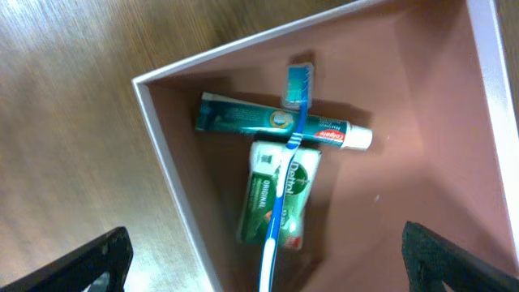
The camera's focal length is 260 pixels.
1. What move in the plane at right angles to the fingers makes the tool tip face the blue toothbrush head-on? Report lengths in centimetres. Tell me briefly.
I'd say 3.3 centimeters to the right and 1.4 centimeters up.
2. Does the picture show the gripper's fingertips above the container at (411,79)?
No.
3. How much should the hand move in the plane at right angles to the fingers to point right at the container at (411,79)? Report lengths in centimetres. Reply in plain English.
13.0 centimeters to the right and 2.9 centimeters up, then it's aligned.
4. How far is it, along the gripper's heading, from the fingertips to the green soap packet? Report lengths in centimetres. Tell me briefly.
That'd be 11.8 centimeters.
